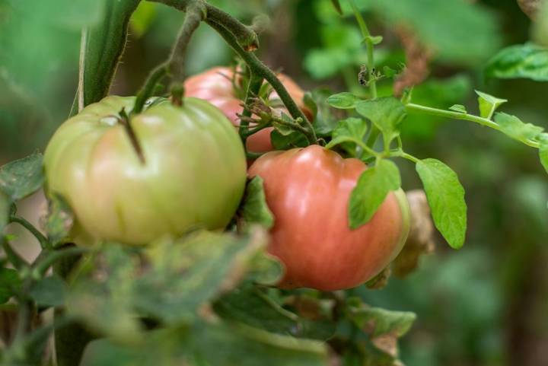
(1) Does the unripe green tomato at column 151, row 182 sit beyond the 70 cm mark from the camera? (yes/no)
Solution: No.
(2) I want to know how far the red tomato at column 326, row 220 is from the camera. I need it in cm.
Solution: Its depth is about 46.4 cm.
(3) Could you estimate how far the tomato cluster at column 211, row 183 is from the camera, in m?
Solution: Approximately 0.426 m.
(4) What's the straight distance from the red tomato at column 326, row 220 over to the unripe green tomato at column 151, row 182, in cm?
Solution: About 9.2 cm apart.
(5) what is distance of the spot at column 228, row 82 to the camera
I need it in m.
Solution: Looks like 0.596 m.
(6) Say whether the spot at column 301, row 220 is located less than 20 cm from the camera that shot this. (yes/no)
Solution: No.
